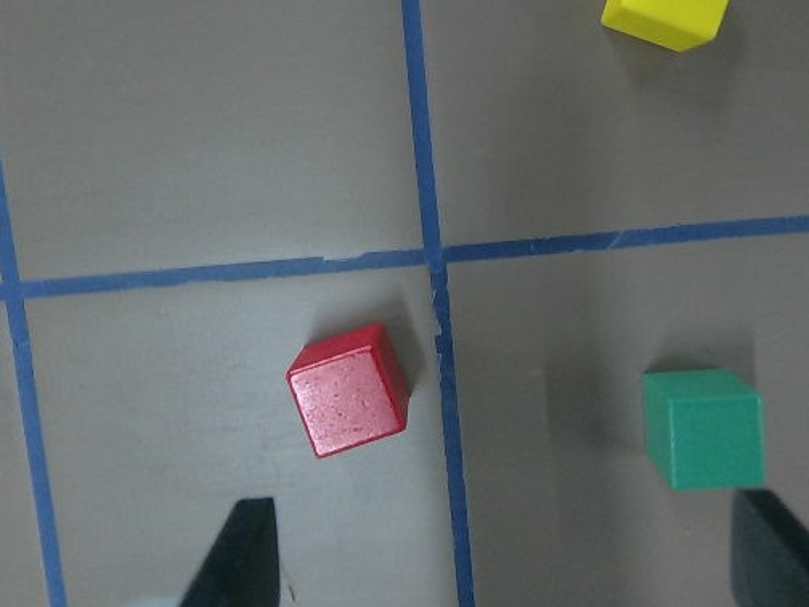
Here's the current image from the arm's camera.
Input: How far away along the pointing direction is the green block @ (702, 413) from the gripper fingertips? Tell me briefly.
Output: 21.8 cm ahead.
Input: To center the gripper on the red block @ (349, 386), go left or right? Tell me briefly.
Output: Left, no doubt.
Input: If the gripper moves 36 cm in the direction it points, is it still short of the red block @ (349, 386), or not? Answer yes or no.
Output: no
Input: For the next grasp on the green block @ (702, 413), shift left or shift right? Tell me briefly.
Output: Right!
